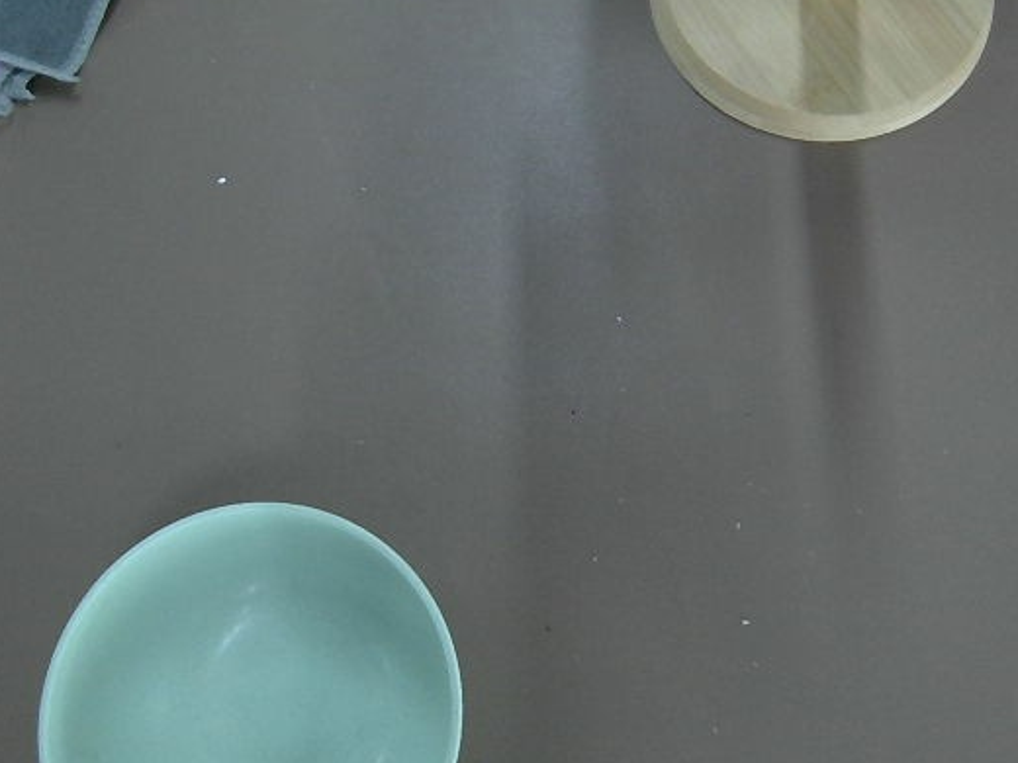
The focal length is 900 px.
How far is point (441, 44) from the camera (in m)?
0.406
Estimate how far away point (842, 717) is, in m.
0.335
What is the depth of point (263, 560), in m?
0.323
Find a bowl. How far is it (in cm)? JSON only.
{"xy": [249, 718], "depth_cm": 33.5}
